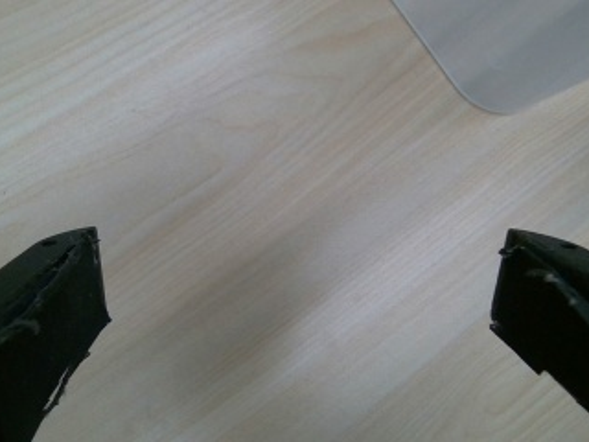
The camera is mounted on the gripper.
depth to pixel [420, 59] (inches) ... 7.9
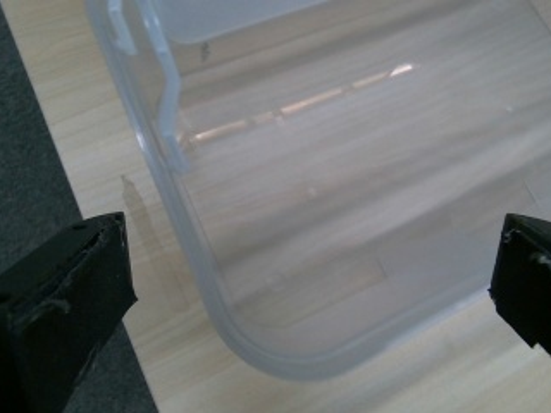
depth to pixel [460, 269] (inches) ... 9.4
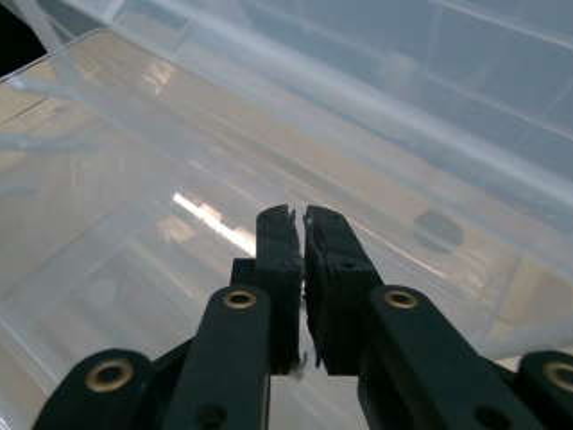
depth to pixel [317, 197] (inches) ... 15.9
